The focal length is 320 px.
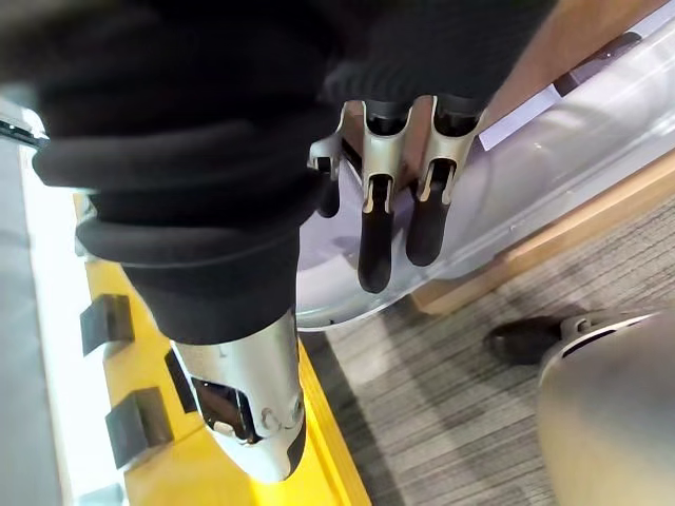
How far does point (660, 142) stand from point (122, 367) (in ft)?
2.710

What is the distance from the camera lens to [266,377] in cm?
8.0

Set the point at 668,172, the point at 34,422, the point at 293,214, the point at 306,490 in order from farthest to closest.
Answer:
the point at 34,422 → the point at 306,490 → the point at 668,172 → the point at 293,214

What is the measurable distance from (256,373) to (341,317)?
92mm

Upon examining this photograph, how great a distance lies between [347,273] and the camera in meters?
0.152

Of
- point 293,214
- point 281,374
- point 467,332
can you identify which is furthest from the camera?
point 467,332

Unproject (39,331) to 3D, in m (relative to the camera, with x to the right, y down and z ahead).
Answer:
(-0.885, 0.206, 0.967)

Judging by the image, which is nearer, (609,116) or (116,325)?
(609,116)

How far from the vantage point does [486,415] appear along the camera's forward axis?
21.46 inches

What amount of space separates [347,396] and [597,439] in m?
0.561

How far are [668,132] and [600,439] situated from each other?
13.8 cm

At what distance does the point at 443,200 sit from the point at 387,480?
65.7 centimetres

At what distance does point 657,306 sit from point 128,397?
0.906m

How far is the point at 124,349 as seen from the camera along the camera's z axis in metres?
0.670

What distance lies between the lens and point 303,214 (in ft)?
0.205

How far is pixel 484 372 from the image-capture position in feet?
1.829

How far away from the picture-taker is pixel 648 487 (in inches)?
4.75

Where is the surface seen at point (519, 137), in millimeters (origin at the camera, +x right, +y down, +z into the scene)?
(78, -52, 130)

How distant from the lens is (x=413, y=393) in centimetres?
60.7

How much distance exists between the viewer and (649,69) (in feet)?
0.385

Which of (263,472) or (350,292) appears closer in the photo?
(263,472)

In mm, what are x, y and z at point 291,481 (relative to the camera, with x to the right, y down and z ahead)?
(-52, 305, 446)

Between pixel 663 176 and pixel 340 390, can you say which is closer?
pixel 663 176
